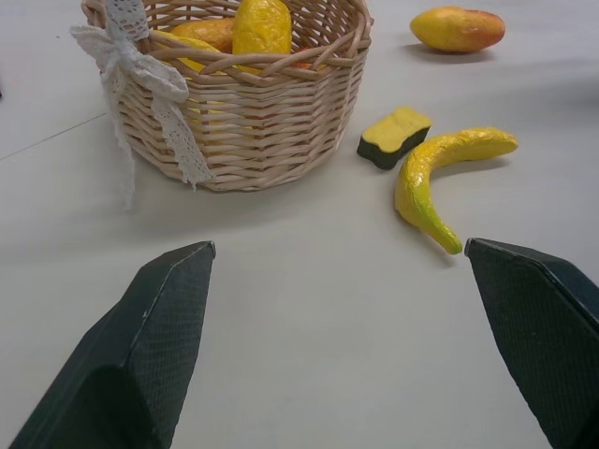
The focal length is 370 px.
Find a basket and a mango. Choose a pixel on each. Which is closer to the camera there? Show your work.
Basket: pixel (265, 126), depth ≈ 22.7 cm
Mango: pixel (447, 28), depth ≈ 42.8 cm
Depths: 22.7 < 42.8
Closer: basket
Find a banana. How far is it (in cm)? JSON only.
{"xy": [473, 144], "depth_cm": 29.1}
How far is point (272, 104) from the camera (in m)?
0.214
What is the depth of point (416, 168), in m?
0.266
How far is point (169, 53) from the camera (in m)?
0.193
